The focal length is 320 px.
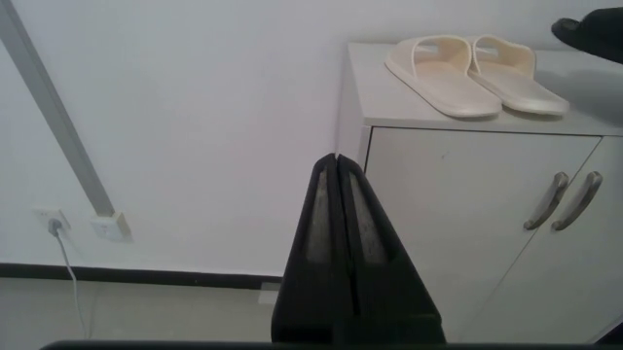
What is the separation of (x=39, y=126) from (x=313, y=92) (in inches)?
18.52

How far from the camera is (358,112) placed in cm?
29.1

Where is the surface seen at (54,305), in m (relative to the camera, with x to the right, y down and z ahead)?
(-0.604, 0.307, 0.747)

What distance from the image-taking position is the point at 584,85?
14.22 inches

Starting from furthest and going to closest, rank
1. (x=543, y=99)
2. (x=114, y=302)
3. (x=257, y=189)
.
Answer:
(x=114, y=302) > (x=257, y=189) > (x=543, y=99)

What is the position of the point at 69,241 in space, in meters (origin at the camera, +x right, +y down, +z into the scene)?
(-0.543, 0.147, 0.714)

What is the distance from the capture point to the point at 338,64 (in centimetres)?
47.7

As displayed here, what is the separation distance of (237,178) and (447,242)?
38.4 centimetres

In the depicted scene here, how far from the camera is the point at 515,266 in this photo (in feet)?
1.305

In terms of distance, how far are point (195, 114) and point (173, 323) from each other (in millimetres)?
513

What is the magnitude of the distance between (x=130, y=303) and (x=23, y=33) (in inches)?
23.56

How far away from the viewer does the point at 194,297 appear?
78.2 cm

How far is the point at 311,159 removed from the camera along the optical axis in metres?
0.570

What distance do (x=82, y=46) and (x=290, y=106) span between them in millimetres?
317

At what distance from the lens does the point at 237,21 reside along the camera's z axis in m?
0.447

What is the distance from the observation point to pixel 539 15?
45.0 centimetres

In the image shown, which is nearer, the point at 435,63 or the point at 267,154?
the point at 435,63

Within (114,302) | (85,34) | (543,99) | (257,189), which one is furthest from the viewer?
(114,302)

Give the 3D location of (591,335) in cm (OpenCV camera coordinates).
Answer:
(46.4, 26.2, 51.4)

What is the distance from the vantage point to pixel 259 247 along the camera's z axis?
2.360 feet

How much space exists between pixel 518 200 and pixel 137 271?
0.797m

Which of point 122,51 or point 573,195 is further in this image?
point 122,51
